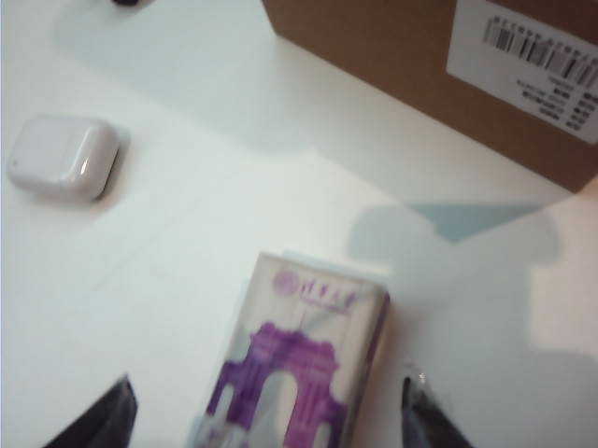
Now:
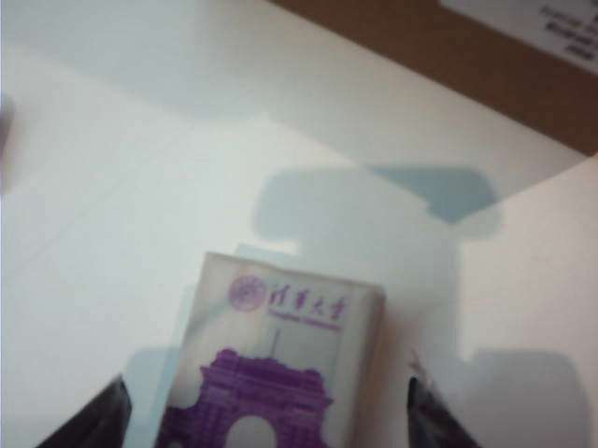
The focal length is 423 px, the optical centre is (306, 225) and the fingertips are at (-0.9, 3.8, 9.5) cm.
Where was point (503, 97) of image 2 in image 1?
[502, 143]
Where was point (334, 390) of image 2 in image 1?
[341, 358]
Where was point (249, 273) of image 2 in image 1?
[288, 269]
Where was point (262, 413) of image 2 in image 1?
[289, 370]
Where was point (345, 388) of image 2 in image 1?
[350, 359]
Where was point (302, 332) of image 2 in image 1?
[322, 314]
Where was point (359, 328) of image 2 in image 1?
[364, 315]
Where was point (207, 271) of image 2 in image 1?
[259, 265]
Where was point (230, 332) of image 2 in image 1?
[271, 310]
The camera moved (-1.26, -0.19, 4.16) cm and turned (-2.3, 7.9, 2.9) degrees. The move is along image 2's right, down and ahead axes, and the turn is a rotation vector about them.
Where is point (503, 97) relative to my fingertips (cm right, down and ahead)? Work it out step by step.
In image 1: (502, 143)
Lens distortion: small
With the camera's turn undone = (502, 143) rotated by (2.3, -7.9, -2.9) degrees = (432, 122)
Parallax in x = 432 - 503 = -71 px
Pixels from centre = 432 - 306 = 126 px
Depth = (focal length * move right - pixels from centre * move ahead) / parallax = (423 * (-1.26) - 126 * 4.16) / (-71) = (-532.98 - 524.16) / (-71) = -1057.14 / (-71) = 14.9 cm
Right of the camera = (x - centre x) * depth / focal length = (503 - 306) * 14.9 / 423 = 6.9 cm
Down from the camera = (y - centre y) * depth / focal length = (97 - 225) * 14.9 / 423 = -4.5 cm
From the fingertips = (right, down, depth) - fingertips = (6.9, -4.5, 14.9) - (-0.9, 3.8, 9.5) = (7.8, -8.3, 5.4) cm
Between the fingers? no
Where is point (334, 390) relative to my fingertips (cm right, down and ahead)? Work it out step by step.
In image 1: (341, 358)
Lens distortion: small
With the camera's turn undone = (341, 358) rotated by (2.3, -7.9, -2.9) degrees = (289, 339)
Parallax in y = 339 - 390 = -51 px
Pixels from centre = 339 - 225 = 114 px
Depth = (focal length * move down - pixels from centre * move ahead) / parallax = (423 * (-0.19) - 114 * 4.16) / (-51) = (-80.37 - 474.24) / (-51) = -554.61 / (-51) = 10.9 cm
Right of the camera = (x - centre x) * depth / focal length = (334 - 306) * 10.9 / 423 = 0.7 cm
Down from the camera = (y - centre y) * depth / focal length = (390 - 225) * 10.9 / 423 = 4.3 cm
From the fingertips = (right, down, depth) - fingertips = (0.7, 4.3, 10.9) - (-0.9, 3.8, 9.5) = (1.6, 0.5, 1.4) cm
Between the fingers? maybe
